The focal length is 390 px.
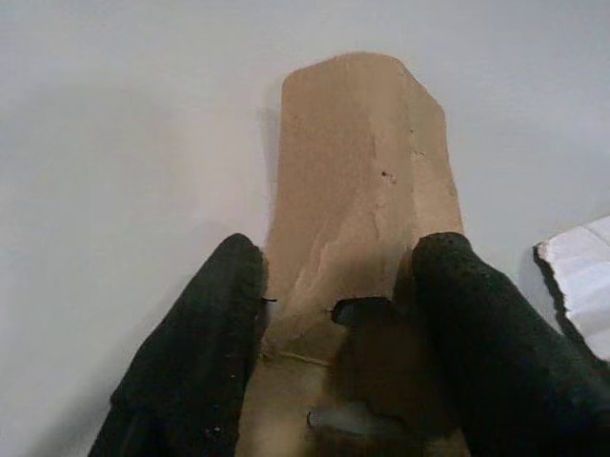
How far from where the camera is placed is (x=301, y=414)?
0.087 metres

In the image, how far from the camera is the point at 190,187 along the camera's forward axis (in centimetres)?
12.4

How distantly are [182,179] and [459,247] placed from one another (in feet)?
0.287

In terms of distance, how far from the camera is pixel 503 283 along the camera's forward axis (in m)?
0.071

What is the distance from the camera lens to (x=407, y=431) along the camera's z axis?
3.36 inches

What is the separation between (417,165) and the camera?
4.33 inches

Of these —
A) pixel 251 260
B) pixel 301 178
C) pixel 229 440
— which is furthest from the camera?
pixel 301 178

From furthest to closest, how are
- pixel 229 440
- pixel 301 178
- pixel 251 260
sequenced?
pixel 301 178 → pixel 251 260 → pixel 229 440

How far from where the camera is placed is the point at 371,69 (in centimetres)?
11.3

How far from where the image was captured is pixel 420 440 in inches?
3.34

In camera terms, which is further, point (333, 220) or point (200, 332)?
point (333, 220)

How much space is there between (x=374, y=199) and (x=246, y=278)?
38 mm

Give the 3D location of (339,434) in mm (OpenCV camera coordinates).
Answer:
(7, 46, 86)

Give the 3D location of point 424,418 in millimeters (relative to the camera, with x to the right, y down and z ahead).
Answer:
(26, 42, 85)

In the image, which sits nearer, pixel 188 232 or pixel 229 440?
pixel 229 440

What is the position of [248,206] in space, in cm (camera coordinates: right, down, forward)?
(-1.9, -0.8, 12.3)

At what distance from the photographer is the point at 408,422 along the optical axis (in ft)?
0.281

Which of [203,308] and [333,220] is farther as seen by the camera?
[333,220]

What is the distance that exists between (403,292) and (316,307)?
2.1 cm

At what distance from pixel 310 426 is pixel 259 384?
15mm

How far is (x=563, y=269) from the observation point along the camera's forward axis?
0.128 meters

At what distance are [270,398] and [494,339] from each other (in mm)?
50

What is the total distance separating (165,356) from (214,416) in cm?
1.2
